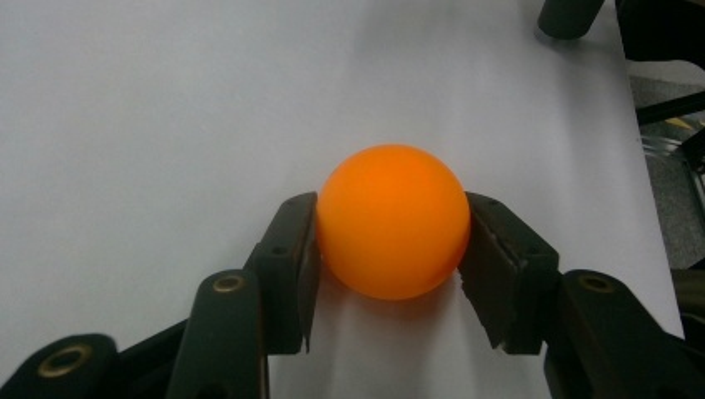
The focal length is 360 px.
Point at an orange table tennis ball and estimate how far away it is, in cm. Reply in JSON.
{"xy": [393, 208], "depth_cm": 7.0}
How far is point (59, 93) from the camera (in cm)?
13.4
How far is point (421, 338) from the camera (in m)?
0.102
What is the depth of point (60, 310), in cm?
9.6
